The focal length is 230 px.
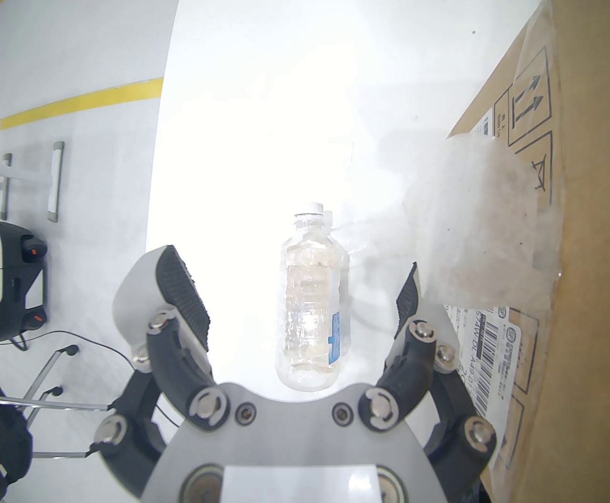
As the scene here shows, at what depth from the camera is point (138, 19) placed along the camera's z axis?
1.065 m

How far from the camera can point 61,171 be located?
1.178m

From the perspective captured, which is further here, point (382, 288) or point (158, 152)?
point (158, 152)

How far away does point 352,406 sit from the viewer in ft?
0.193

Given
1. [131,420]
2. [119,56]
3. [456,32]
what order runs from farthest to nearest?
[119,56] > [456,32] > [131,420]

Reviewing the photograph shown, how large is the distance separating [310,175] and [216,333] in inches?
9.21

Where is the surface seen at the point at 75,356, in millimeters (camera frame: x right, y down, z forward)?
(-1264, 582, 1210)

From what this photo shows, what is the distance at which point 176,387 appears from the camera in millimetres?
65

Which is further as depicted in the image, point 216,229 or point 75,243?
point 75,243

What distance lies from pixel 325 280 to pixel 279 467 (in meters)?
0.169

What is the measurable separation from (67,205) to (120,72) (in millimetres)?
760

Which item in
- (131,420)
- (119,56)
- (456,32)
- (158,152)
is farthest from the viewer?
(119,56)

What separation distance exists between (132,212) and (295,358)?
1.210 metres

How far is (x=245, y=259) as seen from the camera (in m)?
0.286

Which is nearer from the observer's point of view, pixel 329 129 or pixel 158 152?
pixel 329 129

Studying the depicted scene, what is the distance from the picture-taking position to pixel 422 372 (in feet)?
0.237

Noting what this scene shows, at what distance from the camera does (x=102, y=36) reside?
112.9 centimetres

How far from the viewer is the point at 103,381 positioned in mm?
1172

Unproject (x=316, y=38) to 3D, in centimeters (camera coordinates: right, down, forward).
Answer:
(2.3, -25.3, 25.4)

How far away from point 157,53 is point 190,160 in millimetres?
1237

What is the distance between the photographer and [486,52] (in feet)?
0.679

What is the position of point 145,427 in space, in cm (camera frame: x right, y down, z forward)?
(-4.8, 5.5, 6.8)

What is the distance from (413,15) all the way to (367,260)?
27.1cm
